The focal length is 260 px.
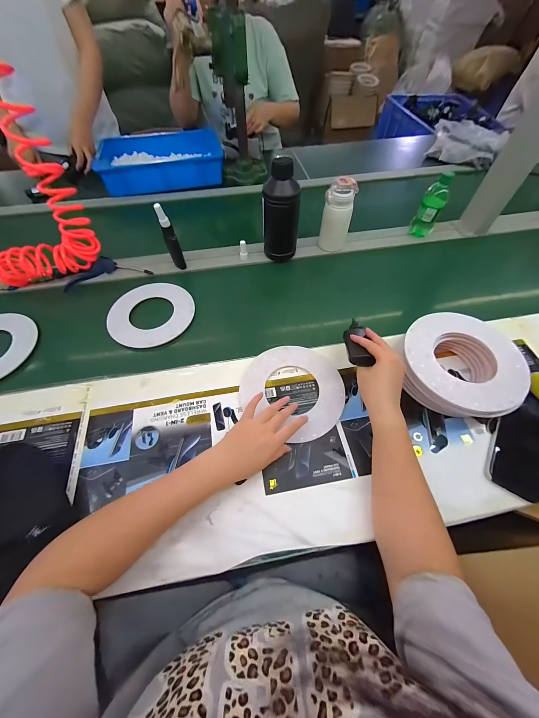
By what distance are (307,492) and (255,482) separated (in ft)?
0.28

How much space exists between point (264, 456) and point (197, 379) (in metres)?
0.22

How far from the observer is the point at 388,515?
1.188 feet

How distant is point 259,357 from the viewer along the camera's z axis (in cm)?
53.1

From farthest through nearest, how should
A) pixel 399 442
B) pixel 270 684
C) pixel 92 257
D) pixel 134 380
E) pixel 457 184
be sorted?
pixel 457 184 > pixel 92 257 > pixel 134 380 > pixel 399 442 > pixel 270 684

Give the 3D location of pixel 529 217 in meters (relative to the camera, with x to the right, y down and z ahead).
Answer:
(0.842, -0.460, 0.852)

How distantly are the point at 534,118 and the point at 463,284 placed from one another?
0.66 m

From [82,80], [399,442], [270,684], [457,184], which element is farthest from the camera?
[457,184]

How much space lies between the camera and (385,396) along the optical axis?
0.40 metres

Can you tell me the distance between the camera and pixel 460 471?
0.42 m

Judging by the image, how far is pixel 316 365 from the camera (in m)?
0.53

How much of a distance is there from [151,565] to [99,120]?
1323 millimetres

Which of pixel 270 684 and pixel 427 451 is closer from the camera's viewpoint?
pixel 270 684

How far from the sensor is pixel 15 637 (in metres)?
0.24

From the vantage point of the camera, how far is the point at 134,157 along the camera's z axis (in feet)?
3.19

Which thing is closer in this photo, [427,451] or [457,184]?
[427,451]

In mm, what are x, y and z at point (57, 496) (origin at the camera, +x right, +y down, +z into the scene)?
(-325, 211, 402)

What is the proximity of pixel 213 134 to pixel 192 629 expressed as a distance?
1.42m

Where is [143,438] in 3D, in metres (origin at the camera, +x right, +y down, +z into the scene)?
(-0.221, 0.140, 0.462)

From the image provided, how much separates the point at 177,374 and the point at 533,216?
3.884ft

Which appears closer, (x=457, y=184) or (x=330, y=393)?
(x=330, y=393)

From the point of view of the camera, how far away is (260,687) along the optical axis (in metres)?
0.24

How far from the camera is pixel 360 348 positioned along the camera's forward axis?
44.9 cm
